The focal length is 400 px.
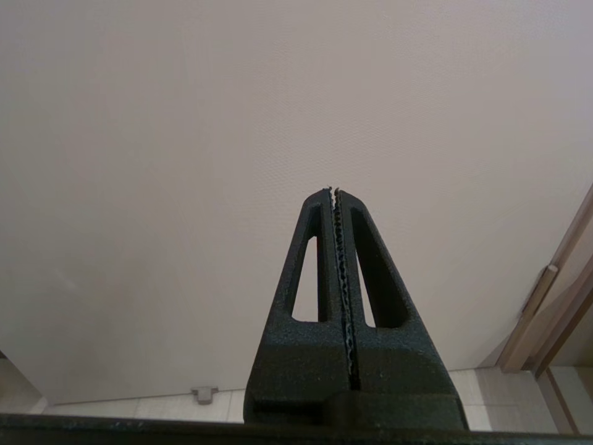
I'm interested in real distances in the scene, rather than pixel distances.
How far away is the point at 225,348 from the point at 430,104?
1.555ft

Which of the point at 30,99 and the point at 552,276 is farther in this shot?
the point at 552,276

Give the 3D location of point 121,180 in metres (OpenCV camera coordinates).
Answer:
(-0.174, -0.042, 0.392)

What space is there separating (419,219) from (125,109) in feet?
1.097

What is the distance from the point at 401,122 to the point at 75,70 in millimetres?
286

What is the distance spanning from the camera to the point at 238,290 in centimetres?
53.2

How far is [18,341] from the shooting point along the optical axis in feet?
1.877

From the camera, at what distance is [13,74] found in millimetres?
314

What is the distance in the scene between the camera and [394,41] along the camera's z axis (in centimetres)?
32.4

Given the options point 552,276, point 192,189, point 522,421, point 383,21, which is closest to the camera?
point 383,21

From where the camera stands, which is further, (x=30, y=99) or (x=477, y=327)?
(x=477, y=327)

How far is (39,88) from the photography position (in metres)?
0.323

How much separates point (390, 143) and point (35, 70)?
315 mm

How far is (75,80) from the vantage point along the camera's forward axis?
32.2 centimetres

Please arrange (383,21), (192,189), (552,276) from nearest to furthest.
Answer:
(383,21), (192,189), (552,276)

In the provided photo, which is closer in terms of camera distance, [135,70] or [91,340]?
[135,70]

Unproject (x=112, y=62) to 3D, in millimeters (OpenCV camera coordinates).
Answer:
(-148, -128, 315)

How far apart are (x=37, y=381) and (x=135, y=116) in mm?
563

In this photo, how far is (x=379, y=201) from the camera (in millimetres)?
445

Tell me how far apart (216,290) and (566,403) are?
2.244 ft

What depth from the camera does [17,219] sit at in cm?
41.5

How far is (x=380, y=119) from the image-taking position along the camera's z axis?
373 mm

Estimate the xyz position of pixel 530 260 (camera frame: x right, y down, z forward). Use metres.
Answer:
(0.327, 0.053, 0.552)
